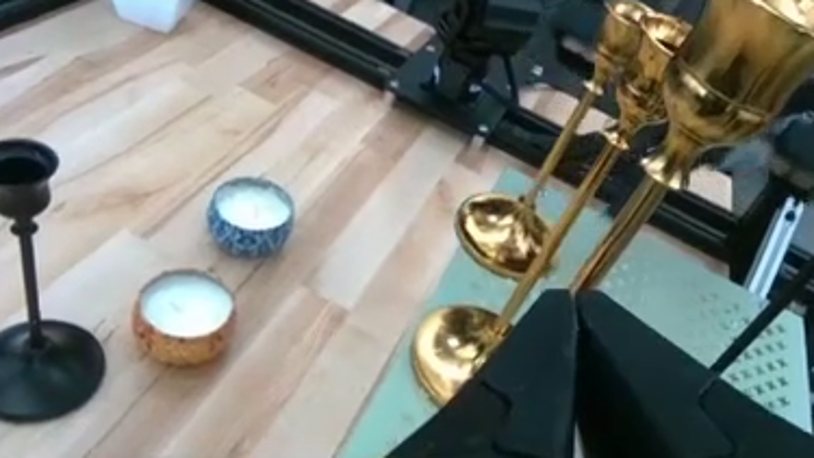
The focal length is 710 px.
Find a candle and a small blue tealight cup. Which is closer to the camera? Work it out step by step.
Candle: pixel (187, 309), depth ≈ 47.2 cm
Small blue tealight cup: pixel (250, 205), depth ≈ 55.8 cm
Depths: 47.2 < 55.8
Answer: candle
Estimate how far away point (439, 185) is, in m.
0.734
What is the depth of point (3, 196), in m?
0.323
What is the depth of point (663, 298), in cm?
47.5
